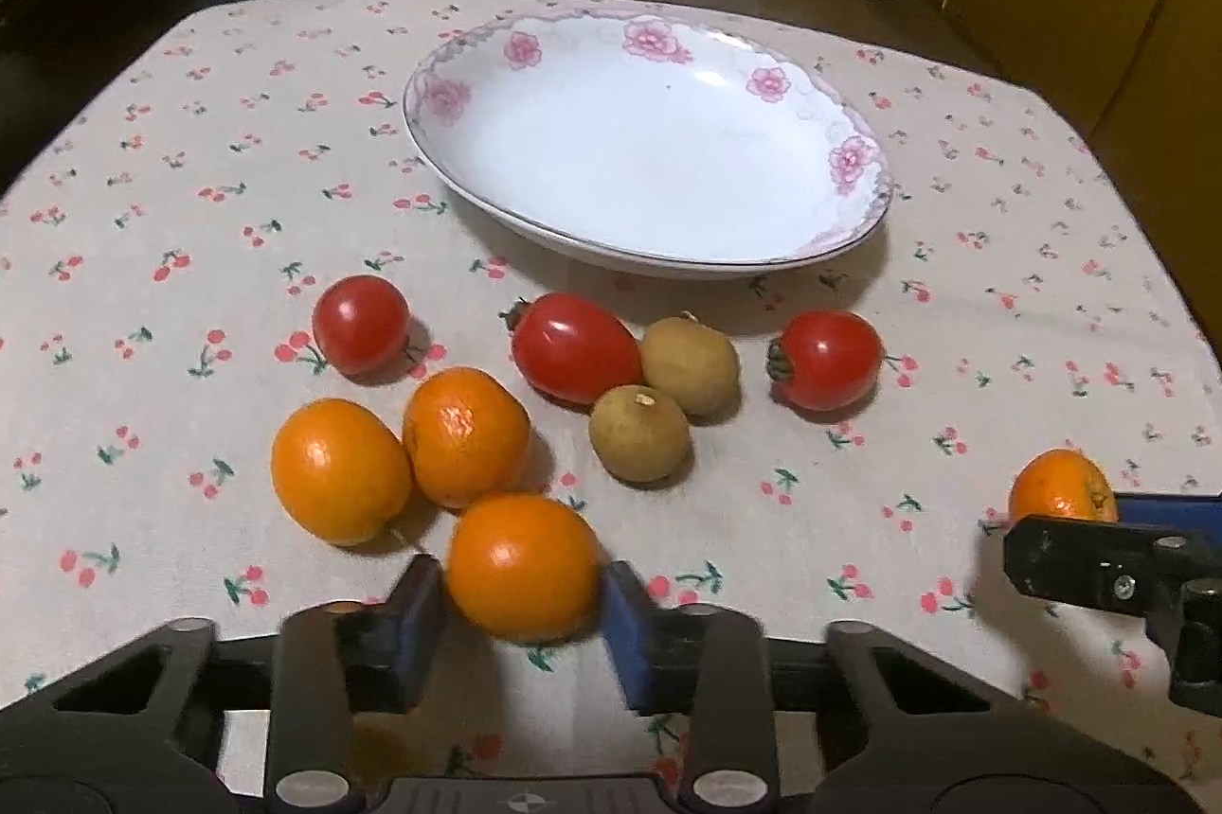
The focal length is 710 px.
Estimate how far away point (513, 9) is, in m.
0.361
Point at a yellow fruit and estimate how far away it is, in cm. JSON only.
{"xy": [340, 471], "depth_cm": 16.1}
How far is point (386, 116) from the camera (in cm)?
29.5
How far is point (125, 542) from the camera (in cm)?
17.2
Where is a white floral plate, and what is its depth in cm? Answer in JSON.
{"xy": [630, 138], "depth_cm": 28.1}
